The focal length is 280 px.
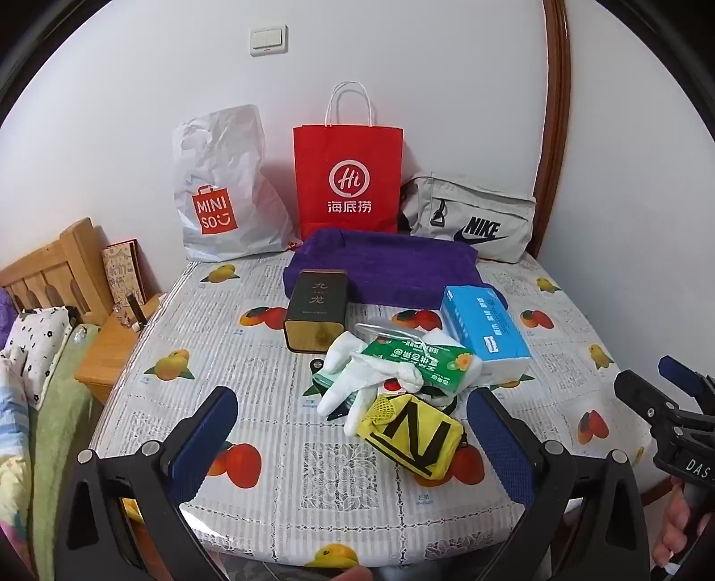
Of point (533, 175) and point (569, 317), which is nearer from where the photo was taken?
point (569, 317)

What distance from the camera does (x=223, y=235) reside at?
49.8 cm

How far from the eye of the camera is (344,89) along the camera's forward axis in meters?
0.492

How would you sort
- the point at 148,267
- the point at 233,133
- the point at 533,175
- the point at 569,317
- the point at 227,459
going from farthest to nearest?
the point at 148,267, the point at 533,175, the point at 569,317, the point at 233,133, the point at 227,459

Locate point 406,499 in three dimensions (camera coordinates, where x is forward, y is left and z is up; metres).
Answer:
(0.226, -0.054, -0.191)

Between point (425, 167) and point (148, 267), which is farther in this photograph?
point (148, 267)

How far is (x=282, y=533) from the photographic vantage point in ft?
0.633

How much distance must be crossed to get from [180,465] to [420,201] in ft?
2.090

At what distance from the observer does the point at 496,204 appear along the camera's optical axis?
0.559 m

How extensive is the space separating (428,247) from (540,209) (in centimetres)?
47.2

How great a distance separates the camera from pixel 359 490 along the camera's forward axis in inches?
9.22

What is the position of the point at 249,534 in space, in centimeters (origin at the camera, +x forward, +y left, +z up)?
(18.7, 10.1, -21.8)

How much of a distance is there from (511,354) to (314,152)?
1.662 ft

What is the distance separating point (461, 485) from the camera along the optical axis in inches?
9.19

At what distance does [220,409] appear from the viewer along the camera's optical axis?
0.085 meters

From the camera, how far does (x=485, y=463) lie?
0.251 m

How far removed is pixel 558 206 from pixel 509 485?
2.928 feet

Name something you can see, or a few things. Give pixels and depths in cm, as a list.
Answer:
- purple towel (389, 267): 54.9 cm
- yellow pouch (413, 436): 25.3 cm
- green packet (420, 362): 29.7 cm
